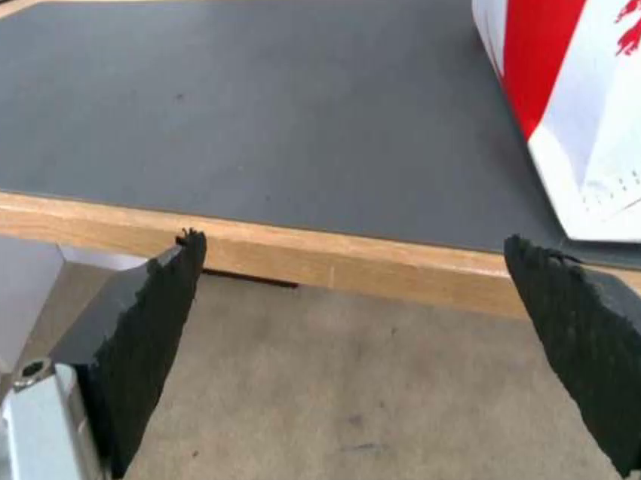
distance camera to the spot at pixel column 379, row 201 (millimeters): 260
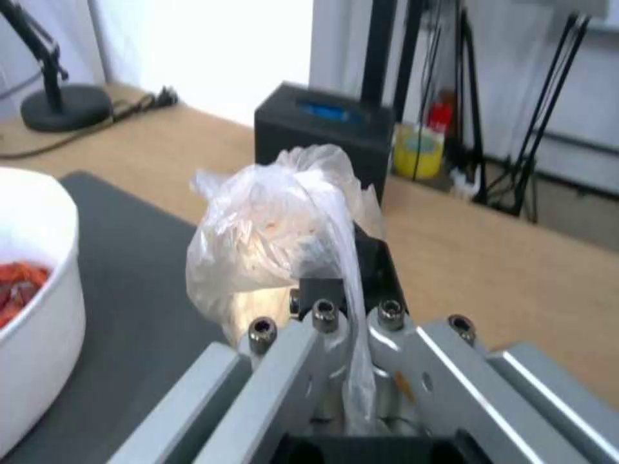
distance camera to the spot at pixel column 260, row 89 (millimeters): 619
